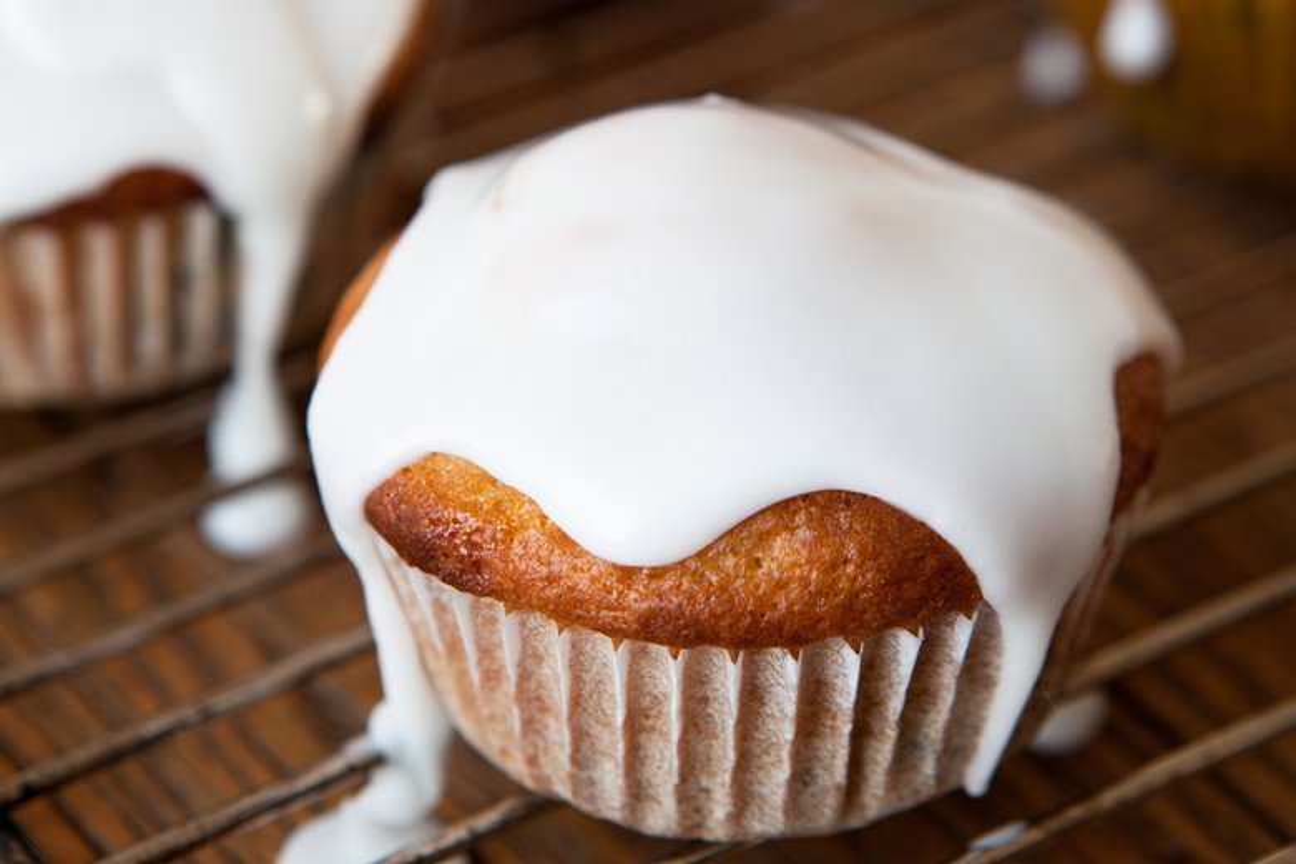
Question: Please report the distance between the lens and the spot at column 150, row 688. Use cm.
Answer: around 29.8 cm

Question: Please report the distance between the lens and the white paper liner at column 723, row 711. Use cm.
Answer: around 25.3 cm

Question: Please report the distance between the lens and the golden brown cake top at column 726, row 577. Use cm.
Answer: around 24.2 cm

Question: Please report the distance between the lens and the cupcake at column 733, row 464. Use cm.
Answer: around 24.1 cm

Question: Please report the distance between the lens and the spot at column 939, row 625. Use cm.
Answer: around 24.9 cm

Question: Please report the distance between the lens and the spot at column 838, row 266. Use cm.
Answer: around 25.1 cm

